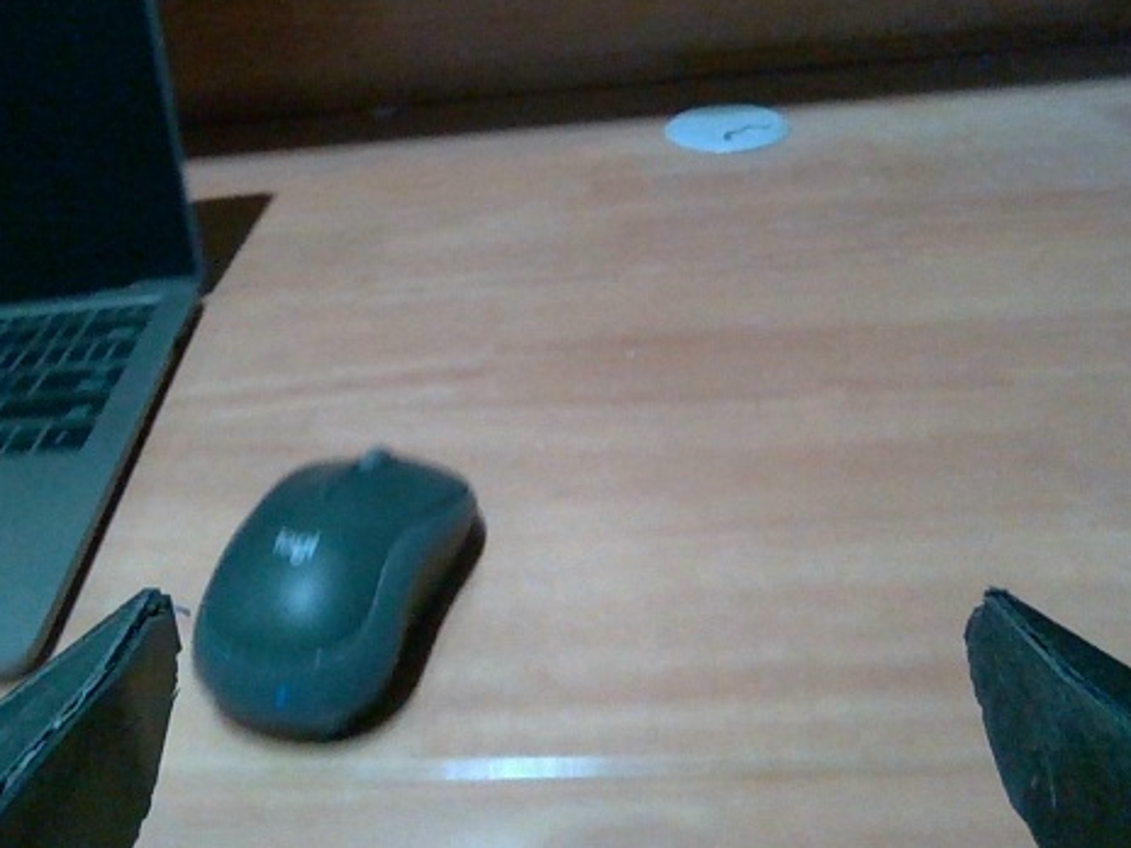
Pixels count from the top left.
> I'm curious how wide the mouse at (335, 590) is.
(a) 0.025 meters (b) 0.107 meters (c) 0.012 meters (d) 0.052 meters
(d)
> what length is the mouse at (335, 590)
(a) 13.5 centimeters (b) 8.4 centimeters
(b)
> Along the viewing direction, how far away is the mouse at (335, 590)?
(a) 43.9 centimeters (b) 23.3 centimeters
(b)
